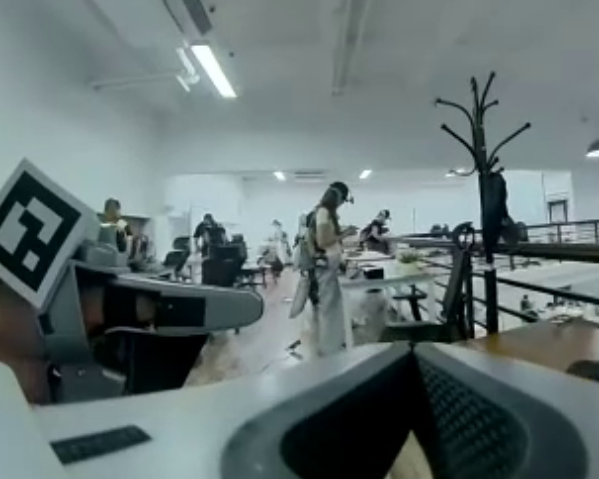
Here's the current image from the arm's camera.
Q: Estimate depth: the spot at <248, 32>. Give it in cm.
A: 323.5cm
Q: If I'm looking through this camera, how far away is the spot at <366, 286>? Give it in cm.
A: 235.9cm
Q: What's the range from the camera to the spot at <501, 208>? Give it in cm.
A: 88.2cm
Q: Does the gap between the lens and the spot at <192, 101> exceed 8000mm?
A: No
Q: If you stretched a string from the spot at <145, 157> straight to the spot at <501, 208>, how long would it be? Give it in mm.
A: 5129mm
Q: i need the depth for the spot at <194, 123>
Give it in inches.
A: 194.9in
